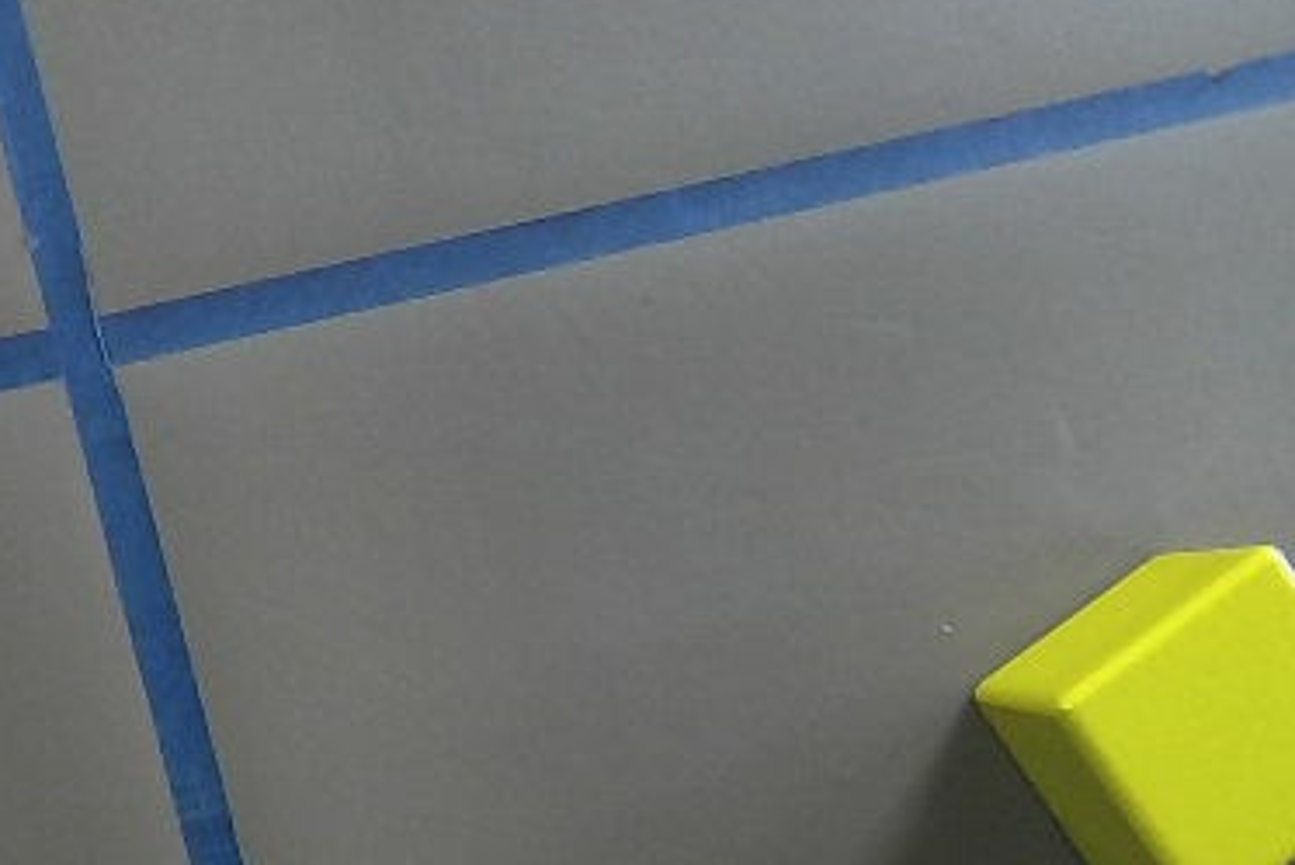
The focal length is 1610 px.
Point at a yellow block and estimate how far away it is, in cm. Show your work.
Position in the image: (1196, 720)
Edges: (1102, 594), (1293, 859)
Size in pixels = sqrt((1293 - 1102)^2 + (859 - 594)^2) = 327 px
Physical size ≈ 6.2 cm
Depth = focal length * physical size / size in pixels = 1610 * 6.2 / 327 = 30.5 cm
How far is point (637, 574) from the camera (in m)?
0.320
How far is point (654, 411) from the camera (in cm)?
31.9
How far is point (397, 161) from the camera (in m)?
0.312
